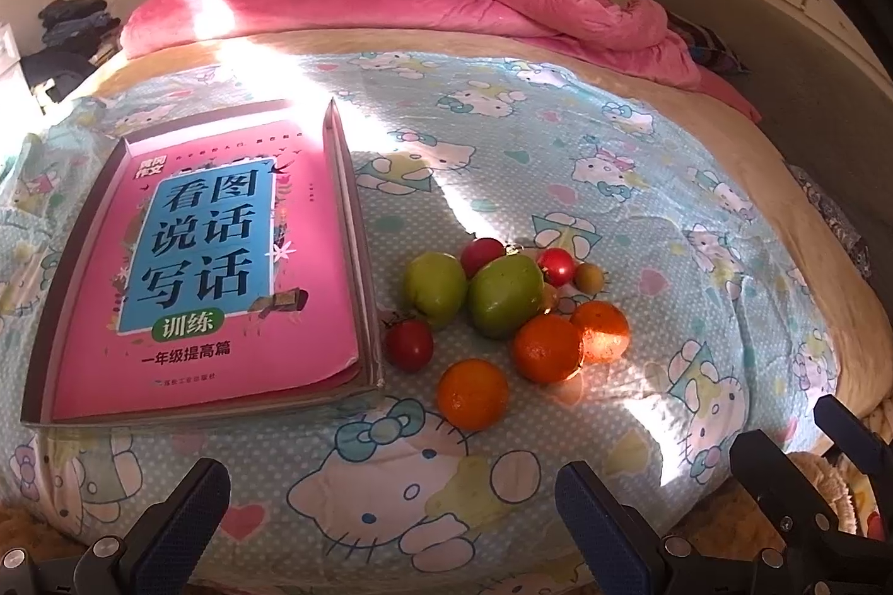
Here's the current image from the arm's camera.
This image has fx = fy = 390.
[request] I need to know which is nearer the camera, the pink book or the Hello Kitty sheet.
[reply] The Hello Kitty sheet
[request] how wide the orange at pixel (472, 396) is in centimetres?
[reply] ~3.9 centimeters
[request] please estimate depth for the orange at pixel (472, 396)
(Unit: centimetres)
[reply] ~19.7 centimeters
